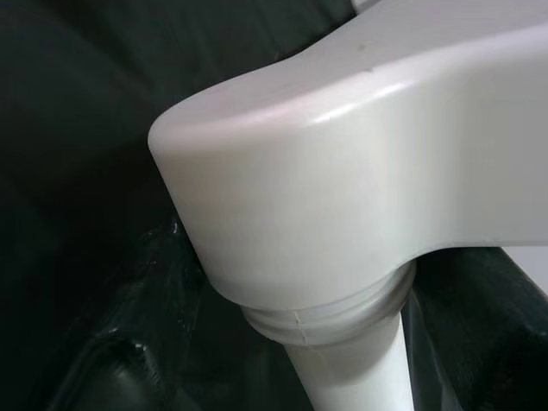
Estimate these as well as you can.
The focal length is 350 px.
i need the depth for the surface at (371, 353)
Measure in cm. Its depth is about 8.2 cm.
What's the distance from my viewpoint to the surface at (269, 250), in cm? Maybe 6.1 cm.
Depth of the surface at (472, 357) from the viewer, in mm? It's roughly 62 mm from the lens.
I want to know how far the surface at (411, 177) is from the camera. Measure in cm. It's about 5.7 cm away.
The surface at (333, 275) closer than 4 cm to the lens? No
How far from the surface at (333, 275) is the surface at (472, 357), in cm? Roughly 2.9 cm in a straight line.
